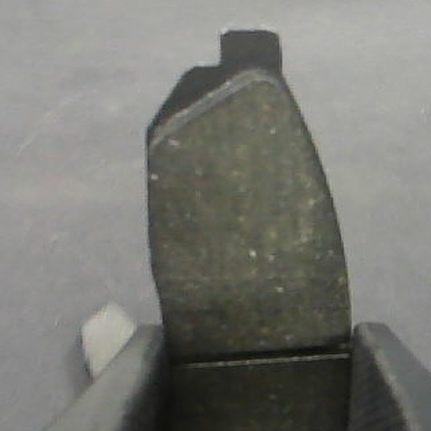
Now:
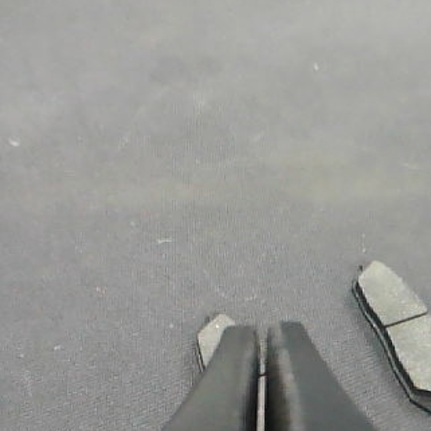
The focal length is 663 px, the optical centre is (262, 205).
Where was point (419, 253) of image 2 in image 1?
hidden
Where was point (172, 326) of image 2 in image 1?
[57, 319]
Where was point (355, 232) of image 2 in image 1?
hidden
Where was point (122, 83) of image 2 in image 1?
[32, 90]
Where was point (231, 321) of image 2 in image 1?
[122, 311]
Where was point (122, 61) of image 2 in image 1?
[35, 70]
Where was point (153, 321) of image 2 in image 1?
[38, 314]
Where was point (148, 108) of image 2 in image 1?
[56, 113]
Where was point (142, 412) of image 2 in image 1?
[15, 405]
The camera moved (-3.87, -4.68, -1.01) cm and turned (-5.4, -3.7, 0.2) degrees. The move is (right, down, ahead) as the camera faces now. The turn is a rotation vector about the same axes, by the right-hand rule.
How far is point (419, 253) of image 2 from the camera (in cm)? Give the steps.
Match in image 1: hidden, so can't triangulate
Estimated depth ≈ 47.0 cm
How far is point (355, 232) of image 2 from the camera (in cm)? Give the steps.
Match in image 1: hidden, so can't triangulate
Estimated depth ≈ 48.1 cm
